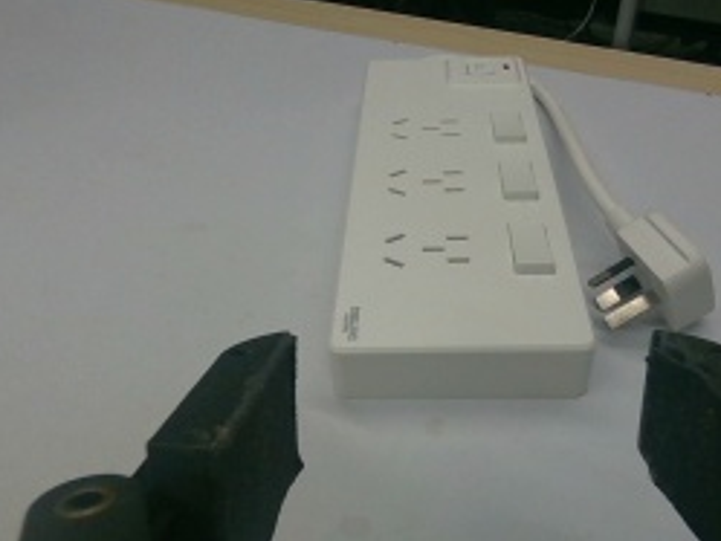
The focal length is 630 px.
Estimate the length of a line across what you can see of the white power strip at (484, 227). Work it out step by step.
True span ≈ 8.2 cm
Edge pixels: (348, 227), (563, 227)
Span in the image = 563 − 348 = 215 px
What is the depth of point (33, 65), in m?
0.417
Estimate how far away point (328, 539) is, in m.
0.183
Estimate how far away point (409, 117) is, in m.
0.303
